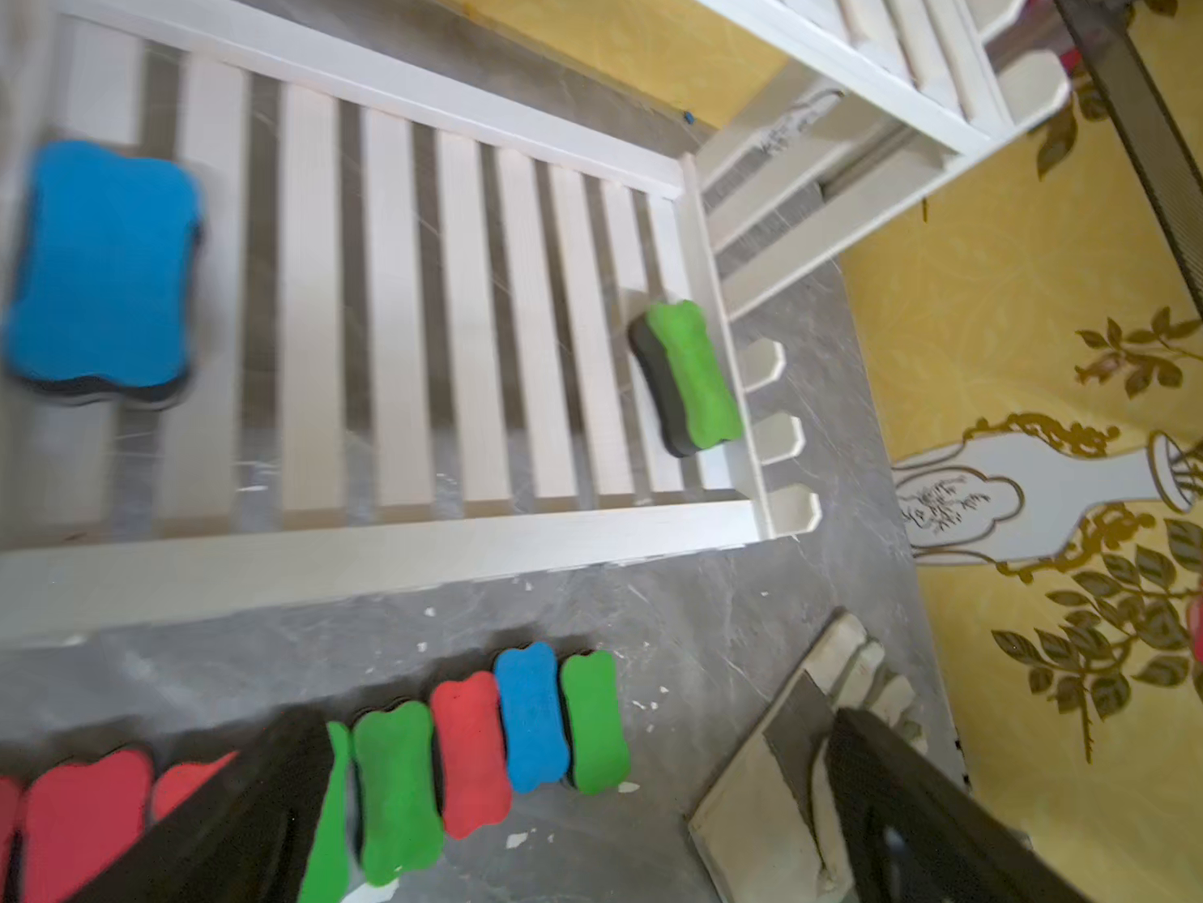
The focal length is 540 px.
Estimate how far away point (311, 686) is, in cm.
27.7
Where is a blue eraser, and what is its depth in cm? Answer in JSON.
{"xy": [100, 273], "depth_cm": 15.0}
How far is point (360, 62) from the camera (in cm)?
22.7
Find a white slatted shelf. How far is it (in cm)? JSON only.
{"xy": [378, 558], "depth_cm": 17.5}
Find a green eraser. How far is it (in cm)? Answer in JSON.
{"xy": [688, 378], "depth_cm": 25.5}
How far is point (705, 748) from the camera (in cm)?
38.4
